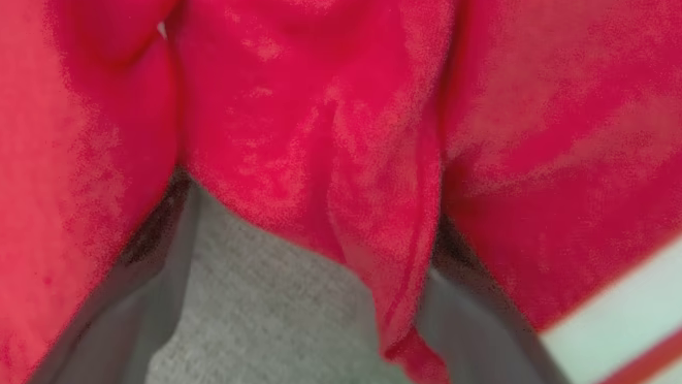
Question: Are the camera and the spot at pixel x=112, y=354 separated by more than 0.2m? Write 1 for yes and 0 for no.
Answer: 0

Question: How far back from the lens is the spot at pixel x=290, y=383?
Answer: 0.098m

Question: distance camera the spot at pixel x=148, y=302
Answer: 0.078m

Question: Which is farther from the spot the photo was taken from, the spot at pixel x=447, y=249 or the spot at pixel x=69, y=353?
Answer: the spot at pixel x=447, y=249

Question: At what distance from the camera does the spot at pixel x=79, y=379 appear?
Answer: 0.066m

